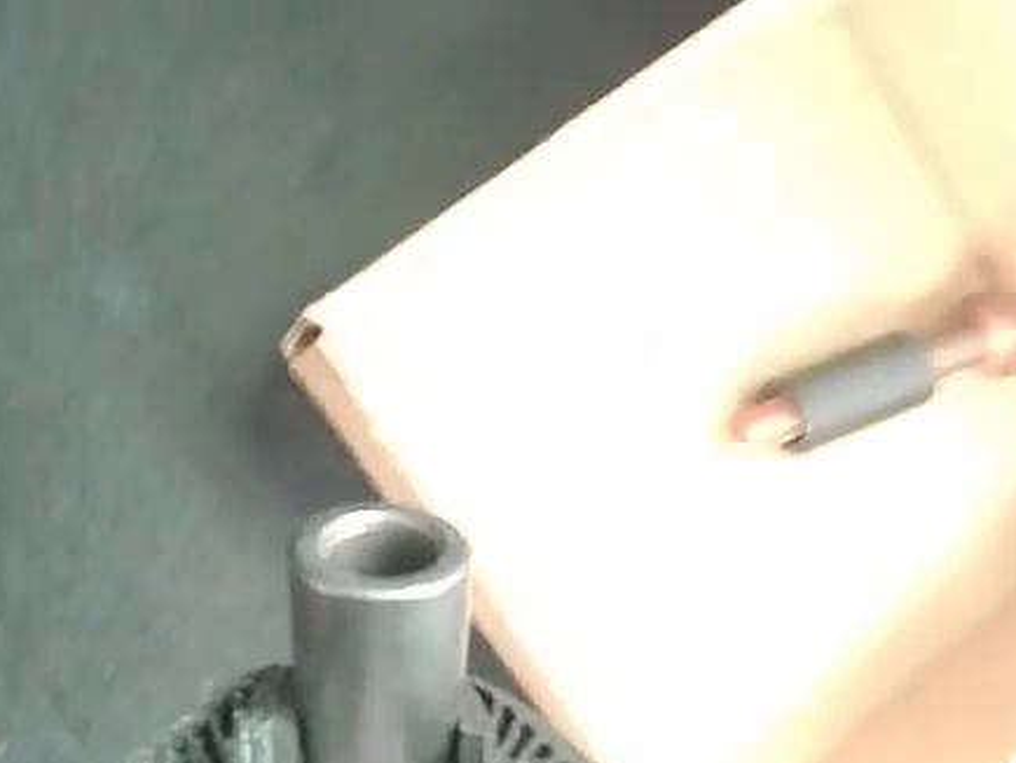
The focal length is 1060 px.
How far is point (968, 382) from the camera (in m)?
0.244
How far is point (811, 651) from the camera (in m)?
0.239
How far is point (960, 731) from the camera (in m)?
0.227
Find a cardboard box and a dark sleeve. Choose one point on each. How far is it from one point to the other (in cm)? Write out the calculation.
Cardboard box: pixel (588, 462), depth ≈ 22.2 cm
Dark sleeve: pixel (380, 661), depth ≈ 11.0 cm
Difference in the image plane ≈ 5.1 cm
Depth difference = 22.2 − 11.0 = 11.2 cm
Total distance = √(difference in the image plane² + depth difference²) = √(5.1² + 11.2²) = 12.3 cm
